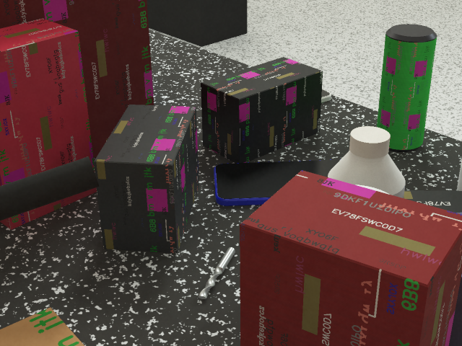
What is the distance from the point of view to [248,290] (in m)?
0.384

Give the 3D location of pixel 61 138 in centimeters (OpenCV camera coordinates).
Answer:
(-16.0, -3.3, 66.7)

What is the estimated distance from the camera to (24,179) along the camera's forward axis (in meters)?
0.464

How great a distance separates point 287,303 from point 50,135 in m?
0.363

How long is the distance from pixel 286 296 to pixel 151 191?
252 mm

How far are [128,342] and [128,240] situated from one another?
0.120 meters

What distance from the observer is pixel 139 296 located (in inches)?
22.57

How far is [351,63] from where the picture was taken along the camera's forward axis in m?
3.338

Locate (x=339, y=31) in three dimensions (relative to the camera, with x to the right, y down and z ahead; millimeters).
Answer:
(581, -758, 3771)

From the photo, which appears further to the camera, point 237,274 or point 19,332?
point 237,274

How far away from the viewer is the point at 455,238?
1.156ft

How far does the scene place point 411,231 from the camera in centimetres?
35.8

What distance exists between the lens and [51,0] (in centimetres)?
68.5

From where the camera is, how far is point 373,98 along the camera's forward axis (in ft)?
9.705

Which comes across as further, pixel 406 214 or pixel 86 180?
pixel 86 180

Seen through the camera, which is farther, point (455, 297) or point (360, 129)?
point (360, 129)

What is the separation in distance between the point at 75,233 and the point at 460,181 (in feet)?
1.227
